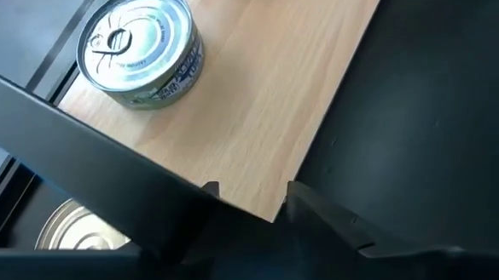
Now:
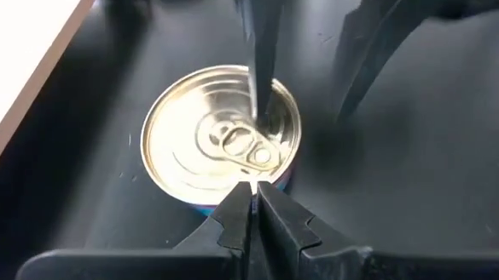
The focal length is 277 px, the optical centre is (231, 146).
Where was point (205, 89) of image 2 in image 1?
out of view
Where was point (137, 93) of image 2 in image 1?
out of view
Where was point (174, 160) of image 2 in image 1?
out of view
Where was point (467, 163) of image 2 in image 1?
out of view
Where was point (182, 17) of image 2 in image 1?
out of view
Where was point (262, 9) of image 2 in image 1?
out of view
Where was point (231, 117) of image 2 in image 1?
out of view
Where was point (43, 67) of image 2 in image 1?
out of view
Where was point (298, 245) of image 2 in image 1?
on the gripper
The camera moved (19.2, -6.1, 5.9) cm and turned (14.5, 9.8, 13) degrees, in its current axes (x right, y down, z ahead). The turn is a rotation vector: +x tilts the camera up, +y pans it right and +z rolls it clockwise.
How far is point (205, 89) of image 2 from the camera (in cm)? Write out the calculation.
Same point in image 1: out of view, so can't triangulate
Depth ~ 14.2 cm
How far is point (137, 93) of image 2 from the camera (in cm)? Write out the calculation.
Same point in image 1: out of view, so can't triangulate
Depth ~ 23.0 cm
